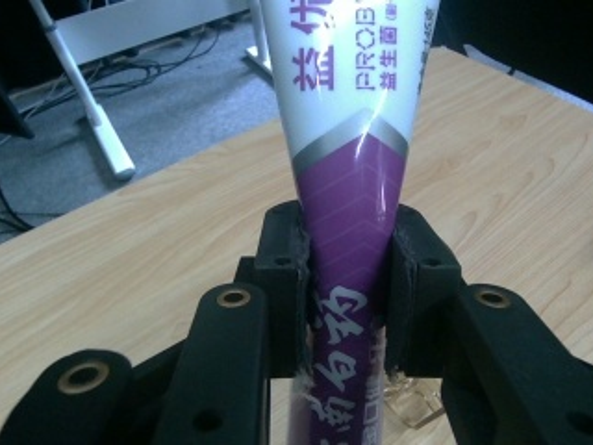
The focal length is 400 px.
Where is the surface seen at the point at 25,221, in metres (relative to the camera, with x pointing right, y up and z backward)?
(-0.872, 0.003, -1.297)

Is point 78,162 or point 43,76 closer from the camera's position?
point 78,162

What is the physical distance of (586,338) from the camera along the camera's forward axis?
284 millimetres

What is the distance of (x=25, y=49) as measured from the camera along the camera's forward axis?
1.748 meters

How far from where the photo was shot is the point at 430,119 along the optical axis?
1.533ft

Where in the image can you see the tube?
(343, 138)

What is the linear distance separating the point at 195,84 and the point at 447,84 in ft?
4.787

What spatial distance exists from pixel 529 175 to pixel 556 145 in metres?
0.063

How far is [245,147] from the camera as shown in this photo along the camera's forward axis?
0.460 m

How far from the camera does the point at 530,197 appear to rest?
37.6 cm

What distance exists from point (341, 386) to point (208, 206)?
0.330 metres

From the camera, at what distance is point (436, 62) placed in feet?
1.815

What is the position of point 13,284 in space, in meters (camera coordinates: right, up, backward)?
(-0.249, -0.055, -0.355)

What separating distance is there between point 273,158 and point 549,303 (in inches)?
11.46

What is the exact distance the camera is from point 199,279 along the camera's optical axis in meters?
0.345

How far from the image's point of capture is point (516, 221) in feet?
1.175

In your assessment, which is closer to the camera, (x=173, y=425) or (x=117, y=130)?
(x=173, y=425)

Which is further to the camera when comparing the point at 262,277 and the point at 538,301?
the point at 538,301
